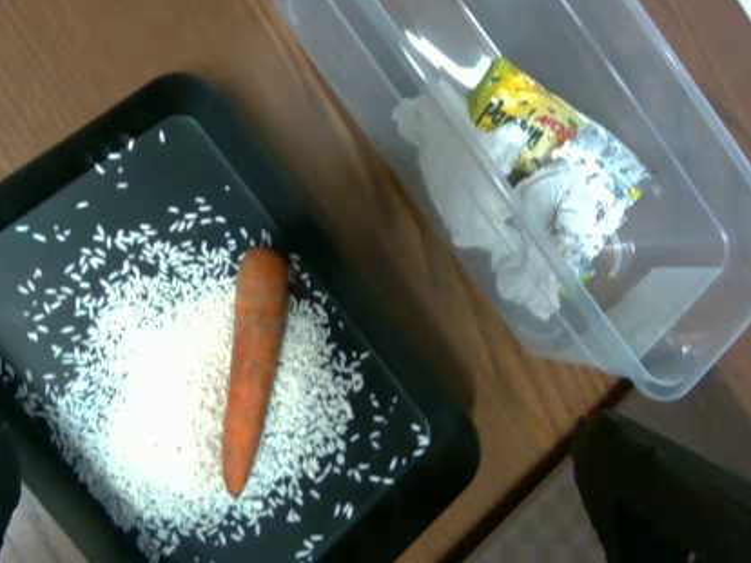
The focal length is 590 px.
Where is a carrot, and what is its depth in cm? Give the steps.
Position in the image: (262, 282)
Opposite edges: (244, 486), (265, 249)
Span in the image = sqrt((265 - 244)^2 + (486 - 249)^2) = 238 px
True span ≈ 12.5 cm
Depth = focal length * true span / span in the image = 590 * 12.5 / 238 = 31.0 cm
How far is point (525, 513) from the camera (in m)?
0.350
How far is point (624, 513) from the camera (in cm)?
8.1
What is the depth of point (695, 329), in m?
0.315
